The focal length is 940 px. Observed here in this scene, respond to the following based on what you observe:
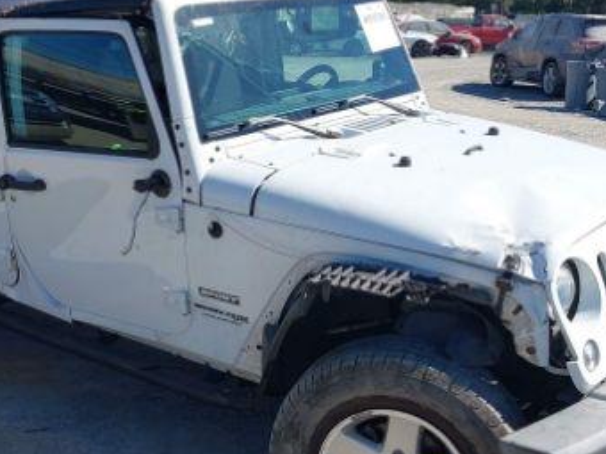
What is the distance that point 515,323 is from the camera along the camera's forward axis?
2919 millimetres

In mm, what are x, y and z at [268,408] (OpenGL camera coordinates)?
(-136, -711, -3675)

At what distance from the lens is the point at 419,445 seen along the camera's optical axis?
315cm

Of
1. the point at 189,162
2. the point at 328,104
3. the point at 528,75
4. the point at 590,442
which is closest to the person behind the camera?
the point at 590,442

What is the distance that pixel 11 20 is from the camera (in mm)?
4089

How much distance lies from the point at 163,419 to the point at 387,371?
1734 millimetres

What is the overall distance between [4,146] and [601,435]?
9.23 feet

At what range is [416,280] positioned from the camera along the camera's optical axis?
3.01 meters

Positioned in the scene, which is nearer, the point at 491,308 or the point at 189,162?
the point at 491,308

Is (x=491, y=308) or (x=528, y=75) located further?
(x=528, y=75)

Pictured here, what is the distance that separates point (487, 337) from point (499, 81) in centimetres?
1759

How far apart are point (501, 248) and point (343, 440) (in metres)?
0.87

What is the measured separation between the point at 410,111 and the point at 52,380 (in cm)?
229

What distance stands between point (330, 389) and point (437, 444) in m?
0.41

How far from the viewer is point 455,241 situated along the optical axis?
301cm

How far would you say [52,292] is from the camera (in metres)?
4.25

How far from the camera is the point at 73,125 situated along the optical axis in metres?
3.95

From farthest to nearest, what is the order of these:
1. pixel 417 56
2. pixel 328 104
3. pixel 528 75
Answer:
pixel 417 56, pixel 528 75, pixel 328 104

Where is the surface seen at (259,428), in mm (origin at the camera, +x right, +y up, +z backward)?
(-203, -939, -4376)

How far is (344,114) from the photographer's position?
4.22 meters

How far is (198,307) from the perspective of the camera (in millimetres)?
3669

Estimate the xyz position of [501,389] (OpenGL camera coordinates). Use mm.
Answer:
(648, -529, -3066)

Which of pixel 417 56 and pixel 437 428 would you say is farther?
pixel 417 56
